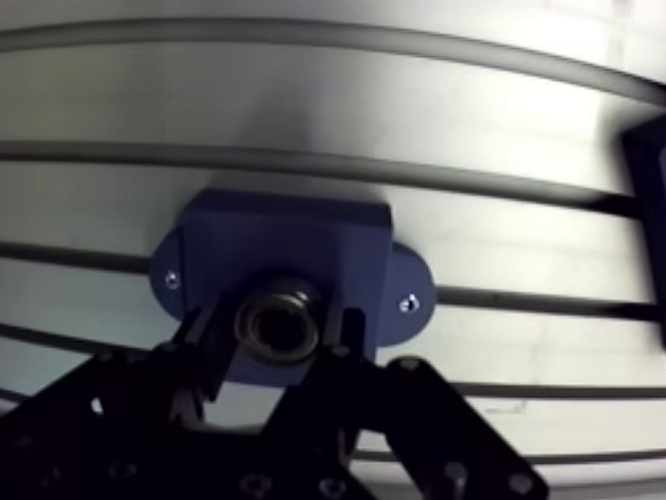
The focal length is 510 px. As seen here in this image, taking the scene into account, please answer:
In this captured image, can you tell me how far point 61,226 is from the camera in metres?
0.209

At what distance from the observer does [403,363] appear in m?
0.128

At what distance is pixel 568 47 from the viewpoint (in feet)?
0.540

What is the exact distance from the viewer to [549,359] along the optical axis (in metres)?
0.221

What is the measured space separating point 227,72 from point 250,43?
0.54 inches

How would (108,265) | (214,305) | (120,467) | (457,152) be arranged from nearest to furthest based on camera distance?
(120,467) < (214,305) < (457,152) < (108,265)

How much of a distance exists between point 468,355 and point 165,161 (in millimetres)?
157

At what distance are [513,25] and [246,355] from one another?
161 millimetres

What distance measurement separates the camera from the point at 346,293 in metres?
0.184

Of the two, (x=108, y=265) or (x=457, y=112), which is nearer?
(x=457, y=112)

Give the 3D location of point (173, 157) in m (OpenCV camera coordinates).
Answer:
(-0.065, -0.038, 0.199)

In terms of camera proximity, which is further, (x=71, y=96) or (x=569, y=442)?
(x=569, y=442)

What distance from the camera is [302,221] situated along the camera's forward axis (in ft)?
0.575

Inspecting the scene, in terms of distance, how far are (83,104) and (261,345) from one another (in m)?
0.122

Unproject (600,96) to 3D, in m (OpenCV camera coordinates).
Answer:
(0.103, -0.061, 0.172)

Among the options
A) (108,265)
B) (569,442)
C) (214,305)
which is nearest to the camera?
(214,305)

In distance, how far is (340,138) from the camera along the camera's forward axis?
186mm

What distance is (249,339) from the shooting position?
0.177 meters

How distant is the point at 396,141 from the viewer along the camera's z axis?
0.185m

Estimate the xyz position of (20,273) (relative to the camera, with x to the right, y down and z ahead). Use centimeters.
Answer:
(-15.8, 1.1, 22.1)

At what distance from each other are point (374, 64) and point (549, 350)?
0.149 metres

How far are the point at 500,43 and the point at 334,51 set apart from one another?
60mm

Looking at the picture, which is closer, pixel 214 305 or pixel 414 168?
pixel 214 305
